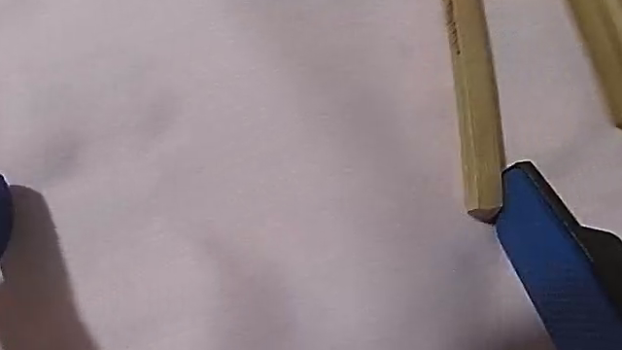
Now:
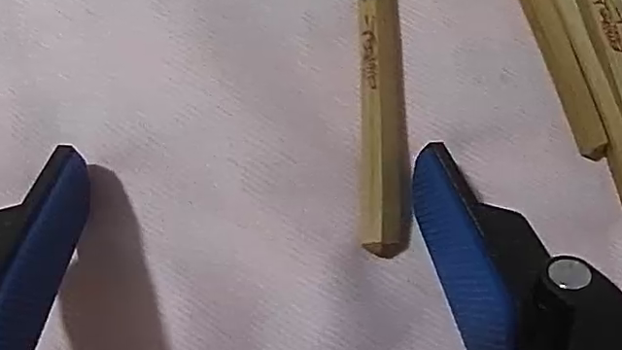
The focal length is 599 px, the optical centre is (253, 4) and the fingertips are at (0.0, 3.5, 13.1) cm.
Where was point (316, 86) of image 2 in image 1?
[340, 45]
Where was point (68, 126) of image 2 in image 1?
[78, 93]
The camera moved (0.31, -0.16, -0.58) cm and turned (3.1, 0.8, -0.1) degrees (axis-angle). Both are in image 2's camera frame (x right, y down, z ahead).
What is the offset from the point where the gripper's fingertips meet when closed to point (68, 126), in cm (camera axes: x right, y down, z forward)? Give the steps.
Same point in image 1: (78, 93)
Lens distortion: small
With the camera's turn undone = (78, 93) rotated by (-3.1, -0.8, 0.1) degrees = (67, 127)
Shift in x = 67 - 68 = -1 px, too small to triangulate
Depth ≈ 12.7 cm
Right of the camera ≈ -4.1 cm
Down from the camera ≈ 2.7 cm
From the fingertips = (right, down, depth) - fingertips = (-4.1, 2.7, 12.7) - (0.0, 3.5, 13.1) = (-4.1, -0.8, -0.4) cm
Between the fingers? maybe
